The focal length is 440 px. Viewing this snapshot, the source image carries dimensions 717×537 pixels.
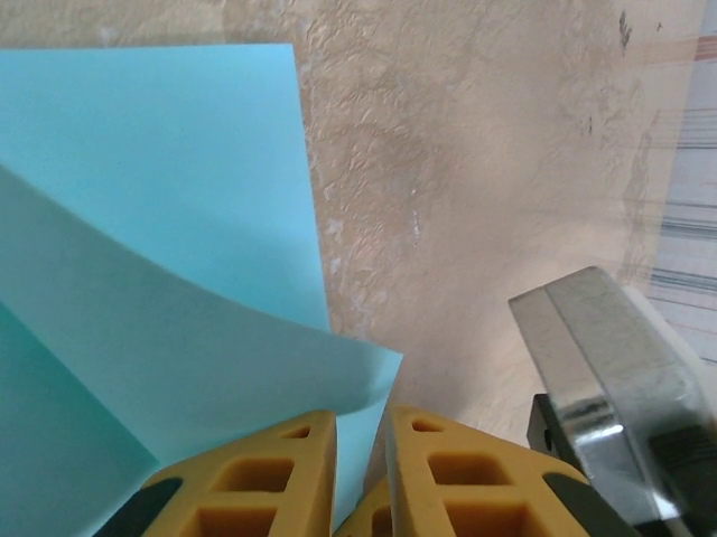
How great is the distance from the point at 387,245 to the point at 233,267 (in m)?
0.054

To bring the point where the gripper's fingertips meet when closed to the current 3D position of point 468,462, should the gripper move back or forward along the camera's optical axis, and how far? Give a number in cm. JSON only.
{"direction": "back", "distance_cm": 2.2}

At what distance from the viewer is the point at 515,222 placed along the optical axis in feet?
0.667

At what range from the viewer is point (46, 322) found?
0.215 ft

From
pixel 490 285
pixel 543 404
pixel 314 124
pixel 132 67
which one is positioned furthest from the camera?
pixel 490 285

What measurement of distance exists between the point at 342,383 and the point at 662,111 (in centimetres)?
47.8

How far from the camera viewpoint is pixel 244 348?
0.076 metres

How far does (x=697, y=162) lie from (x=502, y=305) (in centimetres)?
52.8

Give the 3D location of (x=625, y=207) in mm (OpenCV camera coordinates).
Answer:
(237, -51, 377)

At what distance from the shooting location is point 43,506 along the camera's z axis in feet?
0.241

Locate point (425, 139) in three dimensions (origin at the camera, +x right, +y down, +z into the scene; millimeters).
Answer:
(23, -40, 138)

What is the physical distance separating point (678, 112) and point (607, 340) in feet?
1.780

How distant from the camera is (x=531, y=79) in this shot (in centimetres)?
18.8

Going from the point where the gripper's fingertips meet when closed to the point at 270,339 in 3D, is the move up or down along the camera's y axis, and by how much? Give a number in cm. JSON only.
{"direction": "up", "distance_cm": 2.1}

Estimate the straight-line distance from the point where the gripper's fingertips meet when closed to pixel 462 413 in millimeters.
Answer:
121

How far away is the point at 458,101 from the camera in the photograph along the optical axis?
0.148m

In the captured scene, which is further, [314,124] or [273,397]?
[314,124]

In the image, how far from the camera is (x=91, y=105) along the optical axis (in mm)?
69

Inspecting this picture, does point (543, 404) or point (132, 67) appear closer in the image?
point (132, 67)

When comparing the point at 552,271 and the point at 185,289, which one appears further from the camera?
the point at 552,271

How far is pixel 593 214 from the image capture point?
301mm

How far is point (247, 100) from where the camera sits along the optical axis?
0.294 ft

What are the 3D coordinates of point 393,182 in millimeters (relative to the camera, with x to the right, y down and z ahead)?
(12, -25, 131)

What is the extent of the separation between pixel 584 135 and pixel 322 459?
10.11 inches

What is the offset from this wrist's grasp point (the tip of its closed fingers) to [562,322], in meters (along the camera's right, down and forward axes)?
(0.045, -0.022, 0.002)

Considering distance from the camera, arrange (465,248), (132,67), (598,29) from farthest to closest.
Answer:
(598,29) > (465,248) > (132,67)

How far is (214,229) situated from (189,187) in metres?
0.010
